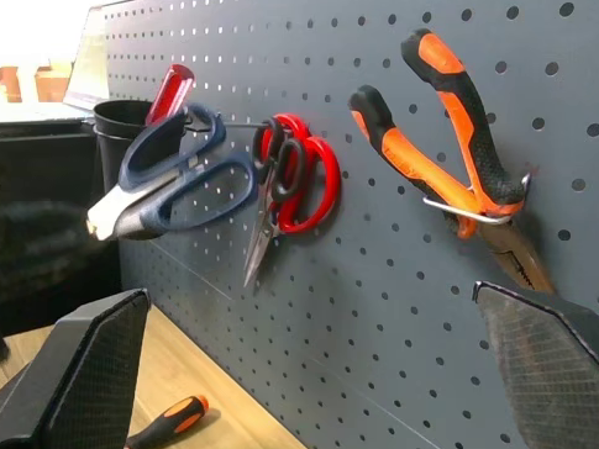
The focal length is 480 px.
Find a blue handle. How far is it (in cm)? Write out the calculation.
Pixel: (137, 170)
Endpoints: (118, 176), (220, 118)
Apparent size = √((220 − 118)² + (176 − 118)²) = 117 px
Real size ≈ 7.2 cm
Depth = focal length × real size ÷ apparent size = 480 × 7.2 ÷ 117 = 29.5 cm
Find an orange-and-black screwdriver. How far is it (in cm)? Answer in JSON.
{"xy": [184, 415], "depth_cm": 44.2}
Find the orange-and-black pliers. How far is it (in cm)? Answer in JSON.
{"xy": [494, 197], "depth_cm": 21.3}
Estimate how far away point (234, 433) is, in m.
0.443
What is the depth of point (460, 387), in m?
0.291
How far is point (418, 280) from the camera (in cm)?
29.7
